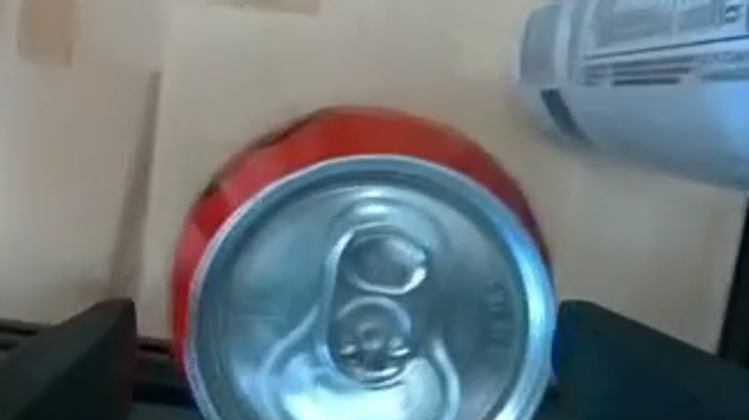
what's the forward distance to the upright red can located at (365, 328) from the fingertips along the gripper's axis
1.0 cm.

